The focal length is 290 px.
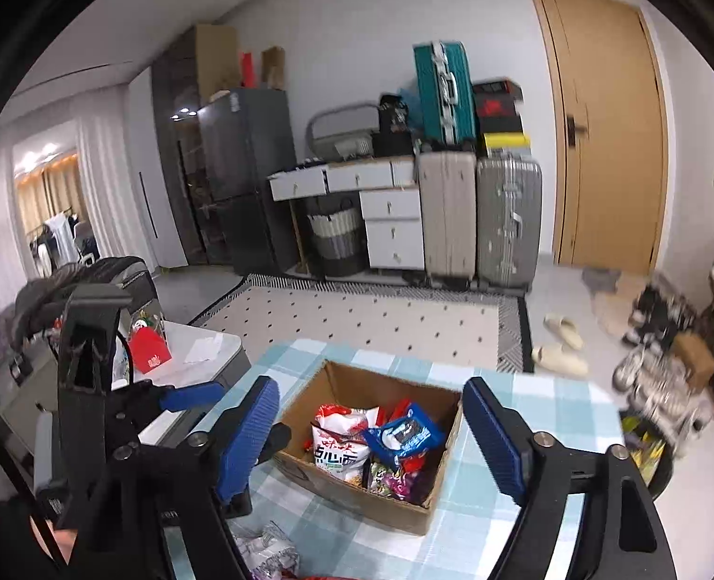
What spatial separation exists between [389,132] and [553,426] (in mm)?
1766

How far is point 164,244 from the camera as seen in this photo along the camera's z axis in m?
3.00

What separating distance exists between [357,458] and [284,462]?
0.09m

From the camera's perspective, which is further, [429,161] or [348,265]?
[348,265]

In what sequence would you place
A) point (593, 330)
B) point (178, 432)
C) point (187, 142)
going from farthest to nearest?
point (187, 142) → point (593, 330) → point (178, 432)

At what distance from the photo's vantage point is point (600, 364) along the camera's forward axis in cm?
100.3

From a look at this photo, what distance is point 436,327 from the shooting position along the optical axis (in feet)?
5.01

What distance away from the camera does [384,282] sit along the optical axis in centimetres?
206.4

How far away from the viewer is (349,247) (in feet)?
6.96

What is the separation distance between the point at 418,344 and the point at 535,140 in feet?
5.56

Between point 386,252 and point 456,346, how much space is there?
86.7 centimetres

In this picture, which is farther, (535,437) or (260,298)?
(260,298)

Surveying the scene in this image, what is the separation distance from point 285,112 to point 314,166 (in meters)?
0.81

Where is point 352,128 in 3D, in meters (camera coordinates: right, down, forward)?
(-0.050, -1.262, 2.001)

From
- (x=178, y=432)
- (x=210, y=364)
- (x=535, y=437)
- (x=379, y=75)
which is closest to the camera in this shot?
(x=535, y=437)

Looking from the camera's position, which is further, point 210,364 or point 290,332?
point 290,332

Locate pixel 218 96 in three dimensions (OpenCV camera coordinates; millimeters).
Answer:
(-1206, -1679, 1865)

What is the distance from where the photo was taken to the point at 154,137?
2.32 meters

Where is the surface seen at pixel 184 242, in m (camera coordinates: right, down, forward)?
(-1.999, -0.572, 2.890)

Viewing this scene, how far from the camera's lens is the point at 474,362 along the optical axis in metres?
1.24

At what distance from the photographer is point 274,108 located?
2.02 meters

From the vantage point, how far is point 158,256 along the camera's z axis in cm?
313.0

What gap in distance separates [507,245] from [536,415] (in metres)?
1.43
